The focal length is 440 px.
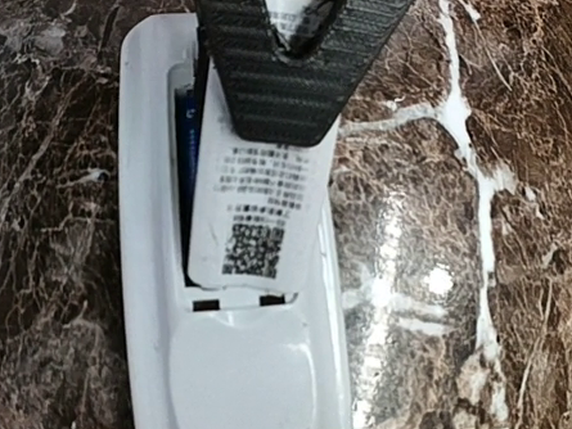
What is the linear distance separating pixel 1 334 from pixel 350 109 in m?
0.116

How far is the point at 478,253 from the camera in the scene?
0.127m

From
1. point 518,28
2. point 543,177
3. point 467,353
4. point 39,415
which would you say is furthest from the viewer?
point 518,28

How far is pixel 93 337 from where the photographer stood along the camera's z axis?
0.319 feet

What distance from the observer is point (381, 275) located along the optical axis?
118mm

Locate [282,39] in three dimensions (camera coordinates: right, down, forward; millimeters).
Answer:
(0, -28, 68)

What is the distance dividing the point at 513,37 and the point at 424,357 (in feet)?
0.447

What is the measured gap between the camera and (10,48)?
0.372ft

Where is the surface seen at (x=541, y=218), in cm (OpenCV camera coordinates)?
(8.9, 0.0, 13.6)

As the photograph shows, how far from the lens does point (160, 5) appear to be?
128 millimetres

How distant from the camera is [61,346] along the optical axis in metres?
0.095

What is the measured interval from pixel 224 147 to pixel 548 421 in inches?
5.20

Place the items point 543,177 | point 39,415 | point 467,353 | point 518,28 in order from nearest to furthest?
1. point 39,415
2. point 467,353
3. point 543,177
4. point 518,28

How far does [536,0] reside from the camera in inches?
6.89

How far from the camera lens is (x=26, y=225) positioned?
101 millimetres

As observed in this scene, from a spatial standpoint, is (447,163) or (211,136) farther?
(447,163)

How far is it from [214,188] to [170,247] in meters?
0.019

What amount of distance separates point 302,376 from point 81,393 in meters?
0.054

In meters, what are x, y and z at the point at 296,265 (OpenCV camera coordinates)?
(0.002, 0.010, 0.085)

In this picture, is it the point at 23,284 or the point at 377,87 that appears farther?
the point at 377,87

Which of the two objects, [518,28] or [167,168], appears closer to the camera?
[167,168]

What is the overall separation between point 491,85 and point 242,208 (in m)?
0.119

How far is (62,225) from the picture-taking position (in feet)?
0.338
